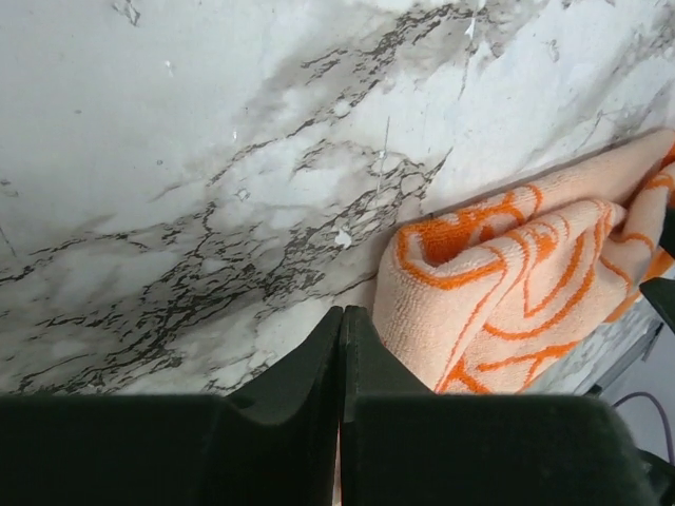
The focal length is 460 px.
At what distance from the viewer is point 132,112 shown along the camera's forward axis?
0.342 feet

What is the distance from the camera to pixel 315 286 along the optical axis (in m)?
0.17

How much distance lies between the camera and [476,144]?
189 millimetres

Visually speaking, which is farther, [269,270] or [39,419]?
[269,270]

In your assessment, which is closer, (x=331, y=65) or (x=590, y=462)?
(x=590, y=462)

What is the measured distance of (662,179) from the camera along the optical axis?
0.30 m

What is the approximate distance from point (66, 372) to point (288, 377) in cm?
7.1

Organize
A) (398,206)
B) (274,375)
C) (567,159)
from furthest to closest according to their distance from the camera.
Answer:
(567,159) → (398,206) → (274,375)

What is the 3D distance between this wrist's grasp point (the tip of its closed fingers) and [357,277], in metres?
0.03

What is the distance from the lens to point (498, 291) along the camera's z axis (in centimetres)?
18.7

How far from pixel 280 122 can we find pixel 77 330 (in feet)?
0.25

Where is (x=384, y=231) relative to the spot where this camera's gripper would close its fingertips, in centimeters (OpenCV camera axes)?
(1.6, -2.9, 2.8)

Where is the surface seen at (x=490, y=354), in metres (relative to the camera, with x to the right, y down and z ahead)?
(0.079, 0.052, 0.229)

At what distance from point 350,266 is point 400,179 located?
37mm

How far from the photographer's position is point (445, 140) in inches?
6.93

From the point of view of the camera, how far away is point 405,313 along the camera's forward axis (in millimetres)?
168

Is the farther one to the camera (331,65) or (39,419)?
(331,65)

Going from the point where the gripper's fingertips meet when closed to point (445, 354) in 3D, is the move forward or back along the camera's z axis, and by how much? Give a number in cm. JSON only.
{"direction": "forward", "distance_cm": 3.5}

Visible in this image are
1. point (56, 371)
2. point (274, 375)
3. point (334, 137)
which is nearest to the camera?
point (274, 375)

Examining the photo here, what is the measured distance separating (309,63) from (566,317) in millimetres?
207

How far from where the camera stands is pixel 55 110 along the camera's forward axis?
95mm

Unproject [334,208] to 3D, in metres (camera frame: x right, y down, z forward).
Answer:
(-0.001, -0.015, 0.156)

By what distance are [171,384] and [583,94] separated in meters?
0.23

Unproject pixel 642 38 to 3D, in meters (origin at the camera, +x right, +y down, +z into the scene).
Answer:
(0.170, -0.120, 0.243)

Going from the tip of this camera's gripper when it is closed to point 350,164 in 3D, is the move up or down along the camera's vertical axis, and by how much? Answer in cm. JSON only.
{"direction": "up", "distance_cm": 4.9}

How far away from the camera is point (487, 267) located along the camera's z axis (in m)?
0.17

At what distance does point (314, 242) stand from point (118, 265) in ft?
0.20
